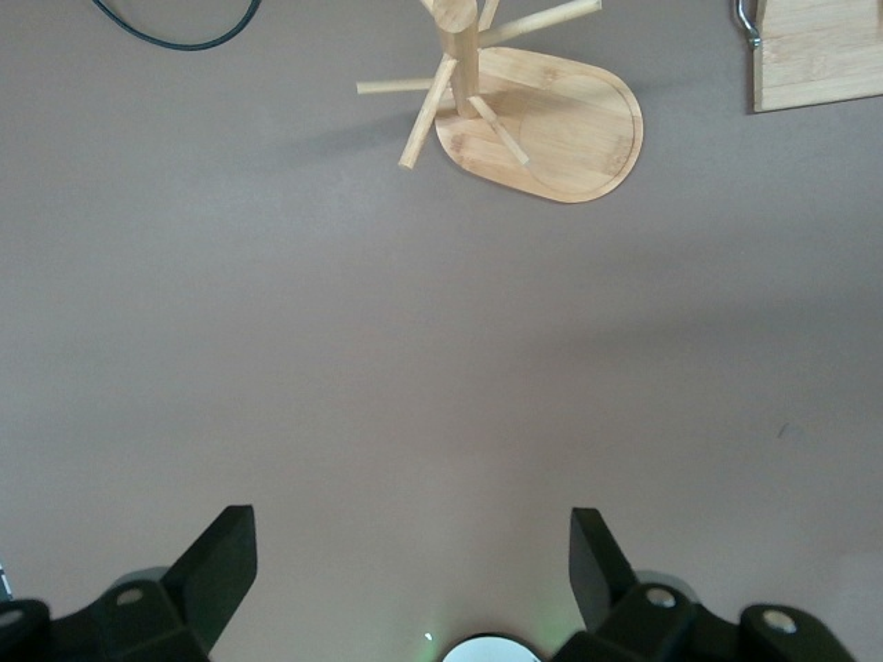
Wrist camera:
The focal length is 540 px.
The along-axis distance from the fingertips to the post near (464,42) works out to 16.9 cm.
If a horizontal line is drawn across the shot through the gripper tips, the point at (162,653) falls below it.
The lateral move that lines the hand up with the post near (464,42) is 2.1 cm to the right.
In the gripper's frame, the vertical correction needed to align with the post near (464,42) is 22.2 cm up.
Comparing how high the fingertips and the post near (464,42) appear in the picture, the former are lower.
